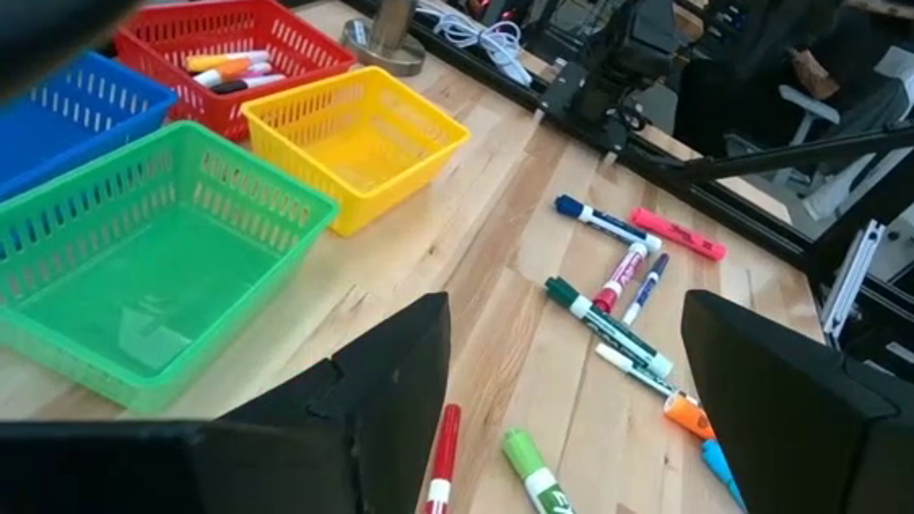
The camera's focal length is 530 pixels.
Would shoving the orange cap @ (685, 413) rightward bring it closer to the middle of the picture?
No
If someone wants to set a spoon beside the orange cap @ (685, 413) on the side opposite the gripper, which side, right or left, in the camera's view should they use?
Right
